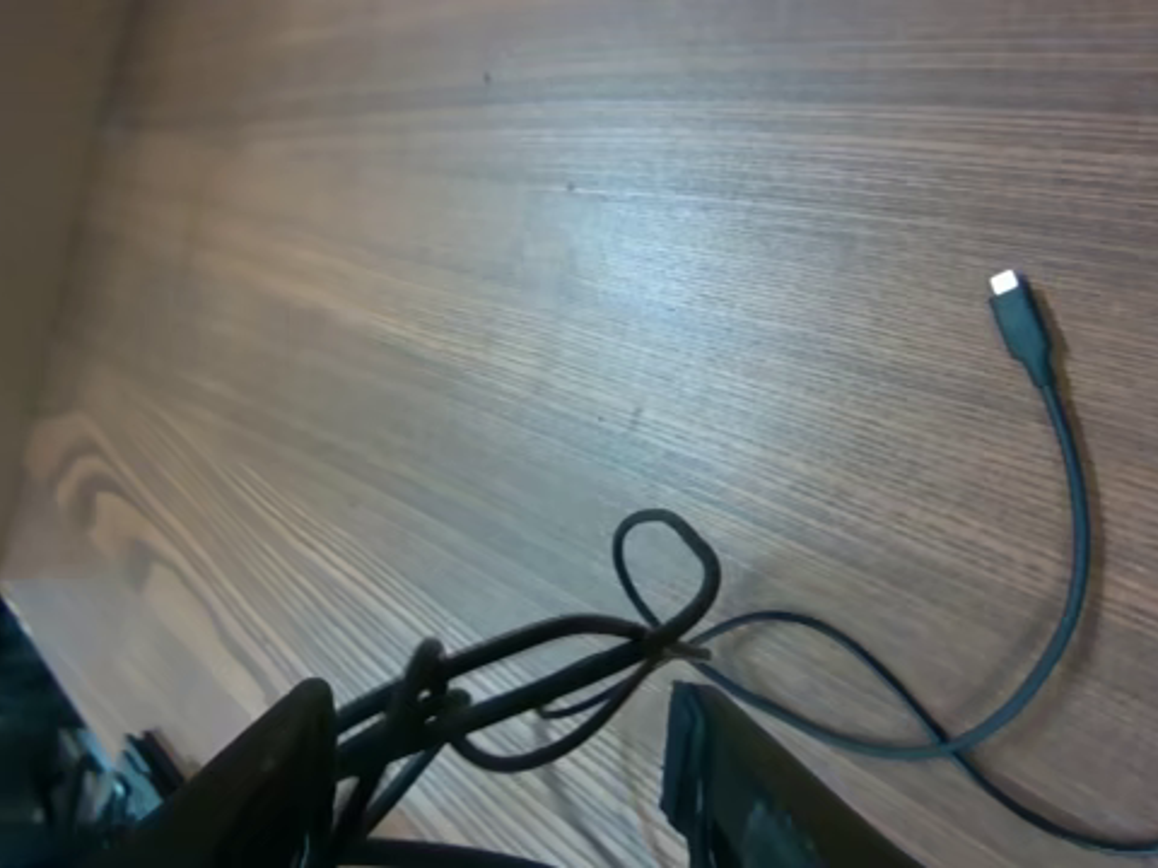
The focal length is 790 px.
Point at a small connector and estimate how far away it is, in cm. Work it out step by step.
Location: (1016, 314)
Opposite edges: (1000, 272), (1046, 387)
Apparent span = √((1046 − 1000)² + (387 − 272)²) = 124 px
True span ≈ 4.1 cm
Depth = focal length × true span / apparent span = 790 × 4.1 / 124 = 26.1 cm
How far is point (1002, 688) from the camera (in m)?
0.250
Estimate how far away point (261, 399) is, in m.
0.548
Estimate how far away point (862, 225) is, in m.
0.294
